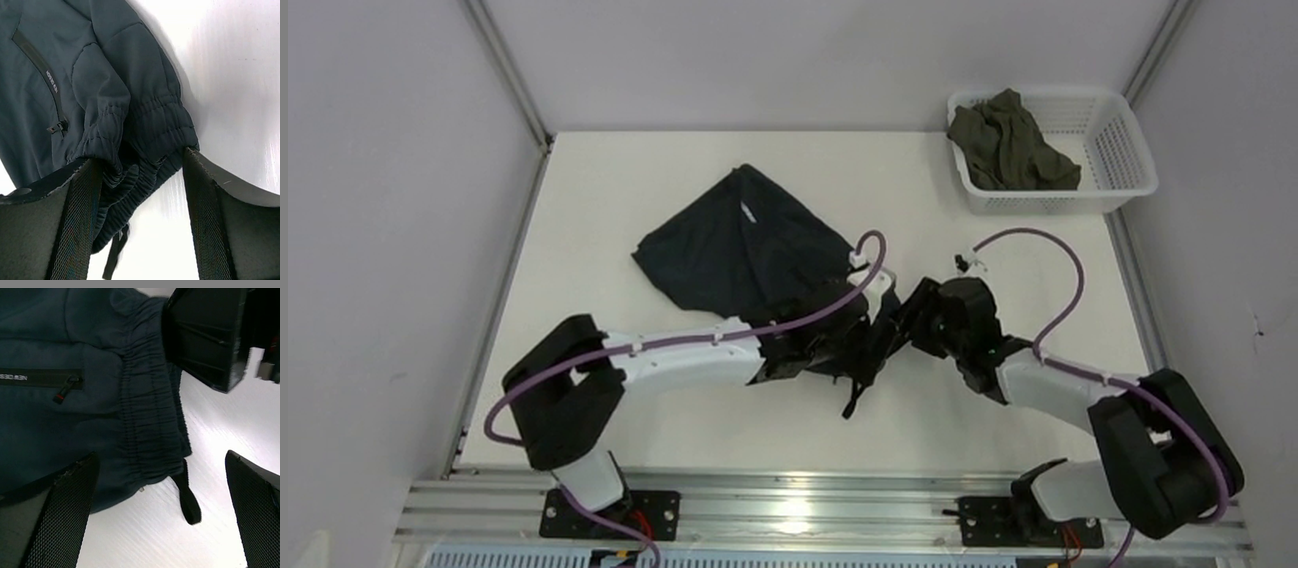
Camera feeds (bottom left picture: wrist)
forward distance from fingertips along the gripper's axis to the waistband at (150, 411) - 4 centimetres
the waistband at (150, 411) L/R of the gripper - Left
